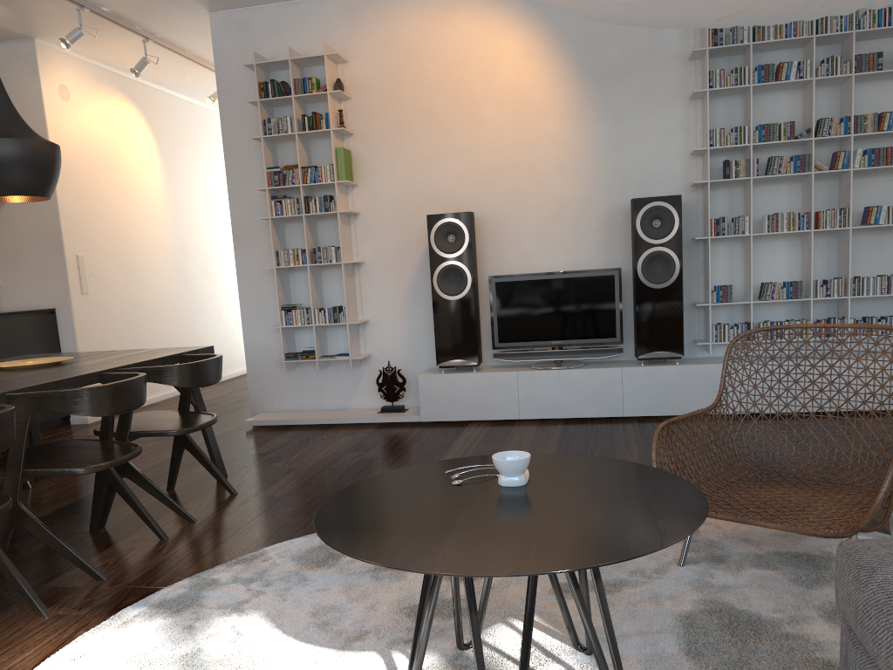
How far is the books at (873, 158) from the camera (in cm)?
442.5
